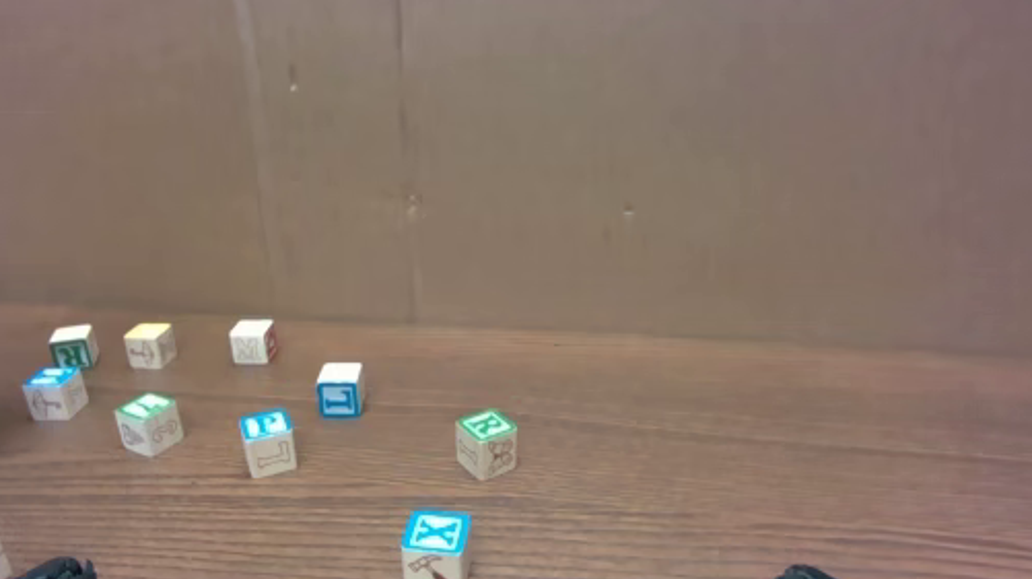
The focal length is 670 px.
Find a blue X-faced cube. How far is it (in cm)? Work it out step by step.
Pixel: (342, 373)
Endpoints: (340, 363), (340, 417)
Apparent size = 417 − 363 = 54 px
Actual size ≈ 3.9 cm
Distance = focal length × actual size ÷ apparent size = 670 × 3.9 ÷ 54 = 48.4 cm
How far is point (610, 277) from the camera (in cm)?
59.8
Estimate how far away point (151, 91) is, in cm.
60.9
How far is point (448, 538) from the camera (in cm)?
32.7
